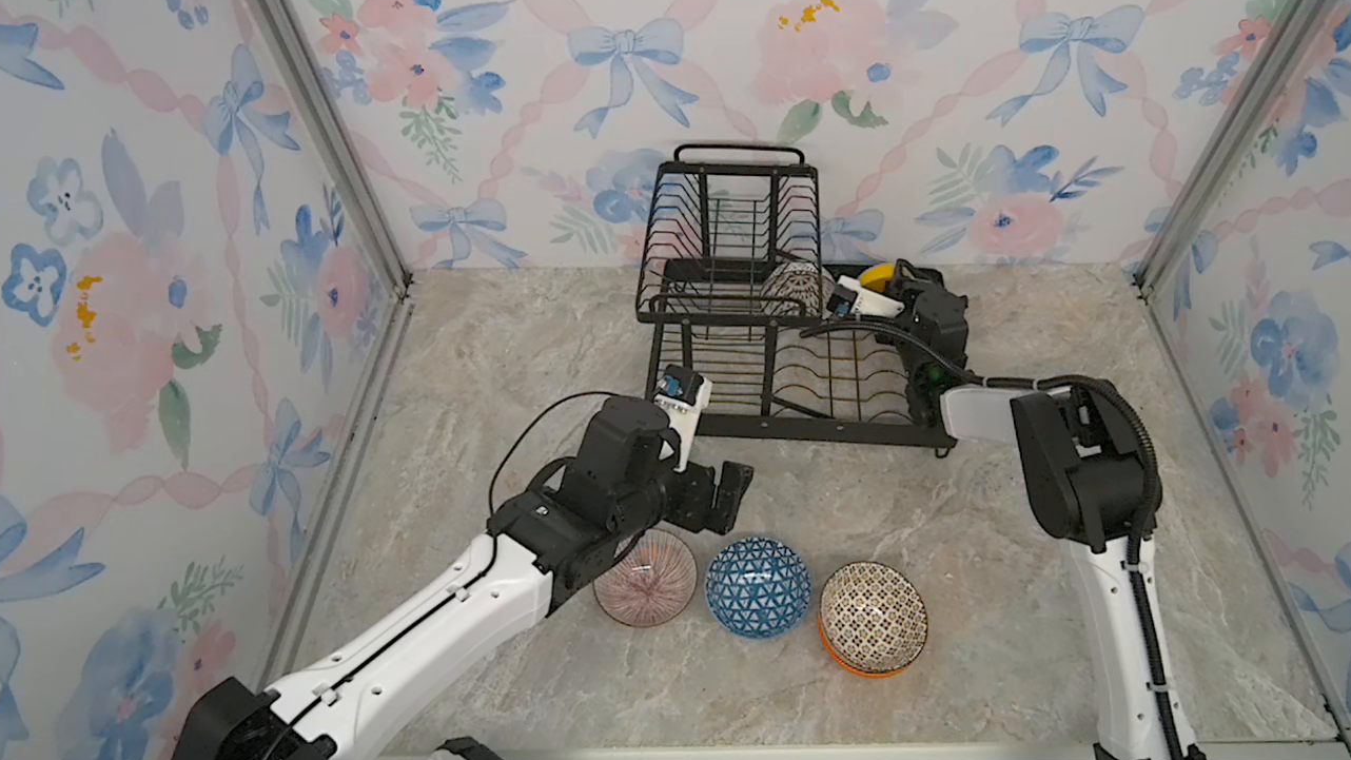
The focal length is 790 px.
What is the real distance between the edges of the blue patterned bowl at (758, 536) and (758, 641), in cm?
11.4
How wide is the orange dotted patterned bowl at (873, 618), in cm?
11.7
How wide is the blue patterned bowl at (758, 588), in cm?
12.4
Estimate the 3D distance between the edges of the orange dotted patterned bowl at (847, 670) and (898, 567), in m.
0.121
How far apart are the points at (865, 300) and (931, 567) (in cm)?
33.9
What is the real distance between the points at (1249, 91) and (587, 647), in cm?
105.6
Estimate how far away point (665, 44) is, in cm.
97.9
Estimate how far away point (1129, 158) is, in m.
1.105
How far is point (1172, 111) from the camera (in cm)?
105.1
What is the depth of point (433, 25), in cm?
95.5
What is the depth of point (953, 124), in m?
1.065
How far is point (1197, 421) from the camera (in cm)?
111.5
